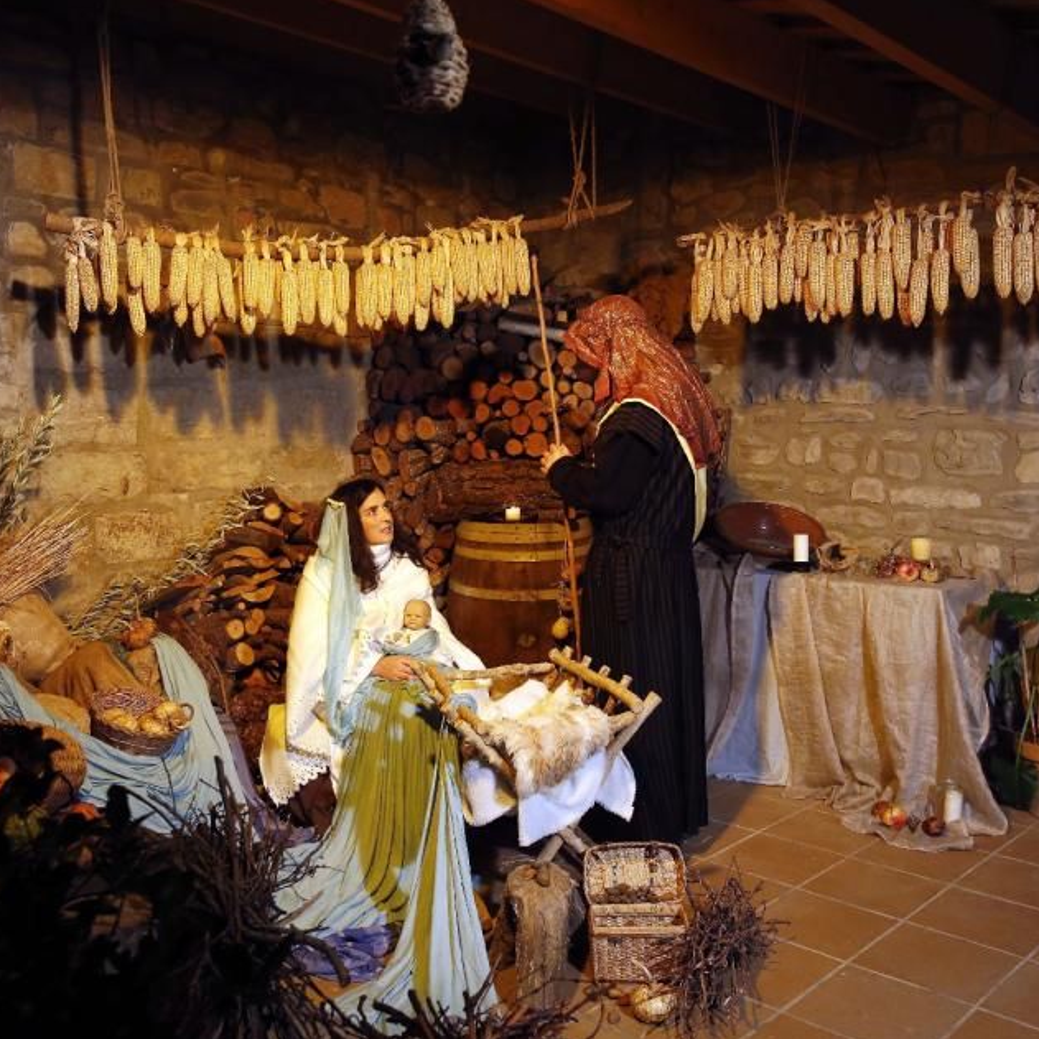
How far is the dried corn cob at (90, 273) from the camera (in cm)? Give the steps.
Endpoints: (83, 244), (92, 312)
Actual size ≈ 24.1 cm
Size in the image = √((92 − 83)² + (312 − 244)²) = 69 px
Focal length ≈ 1140 px
Depth = focal length × actual size ÷ size in the image = 1140 × 24.1 ÷ 69 = 398.2 cm
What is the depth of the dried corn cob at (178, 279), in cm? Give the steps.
Endpoints: (179, 233), (177, 324)
Actual size ≈ 32.7 cm
Size in the image = √((179 − 177)² + (324 − 233)²) = 91 px
Depth = focal length × actual size ÷ size in the image = 1140 × 32.7 ÷ 91 = 409.6 cm
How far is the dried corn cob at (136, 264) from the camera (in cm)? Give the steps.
Endpoints: (133, 231), (136, 289)
Actual size ≈ 20.6 cm
Size in the image = √((136 − 133)² + (289 − 231)²) = 58 px
Depth = focal length × actual size ÷ size in the image = 1140 × 20.6 ÷ 58 = 404.9 cm
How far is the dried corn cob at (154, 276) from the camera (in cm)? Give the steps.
Endpoints: (153, 229), (152, 313)
Actual size ≈ 30.2 cm
Size in the image = √((153 − 152)² + (313 − 229)²) = 84 px
Depth = focal length × actual size ÷ size in the image = 1140 × 30.2 ÷ 84 = 409.9 cm
